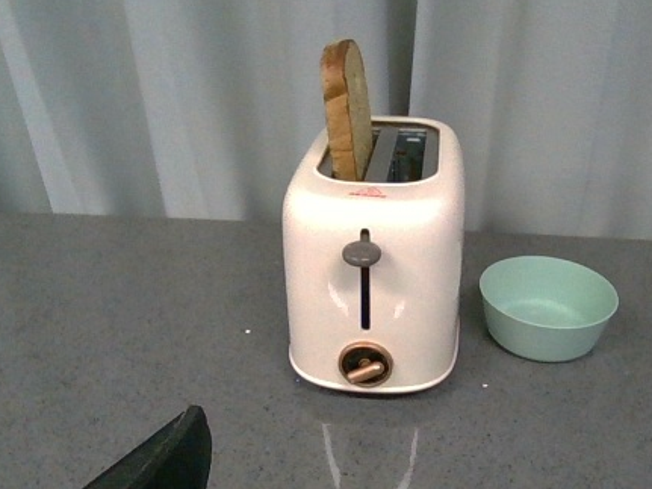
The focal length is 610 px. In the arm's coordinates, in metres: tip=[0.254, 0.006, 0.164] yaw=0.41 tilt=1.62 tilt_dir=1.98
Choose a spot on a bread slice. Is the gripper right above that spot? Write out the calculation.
Bread slice: pixel (342, 68)
Spot straight below the gripper: below the image
Gap right in the image ≈ -0.042 m
Gap up in the image ≈ 0.362 m
Image right, in the arm's axes = (cos(yaw), sin(yaw)) = (cos(0.41), sin(0.41)) = (0.917, 0.399)
Image up, in the arm's axes = (-sin(yaw), cos(yaw)) = (-0.399, 0.917)
Move = gap right · image right + gap up · image up = -0.042 · (0.917, 0.399) + 0.362 · (-0.399, 0.917) = (-0.183, 0.315) m
Target = tip + move = (0.254, 0.006) + (-0.183, 0.315) = (0.071, 0.321) m
Length of the move = √((-0.183)² + 0.315²) = 0.364 m
Lined up (within 0.02 m)? 0.364 ≥ 0.02, so no
